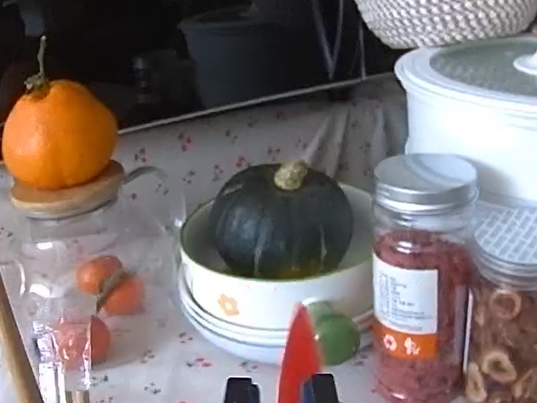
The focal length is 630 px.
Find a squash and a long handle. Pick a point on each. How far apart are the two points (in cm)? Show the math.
Squash: at (277, 221), depth ≈ 41.1 cm
Long handle: at (12, 348), depth ≈ 14.2 cm
Difference in the image plane ≈ 7.1 cm
Depth difference = 41.1 - 14.2 = 26.9 cm
Distance = sqrt(difference in the image plane^2 + depth difference^2) = sqrt(7.1^2 + 26.9^2) = 27.8 cm
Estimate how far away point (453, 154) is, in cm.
36.3
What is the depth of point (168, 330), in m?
0.467
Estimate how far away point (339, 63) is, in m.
0.608
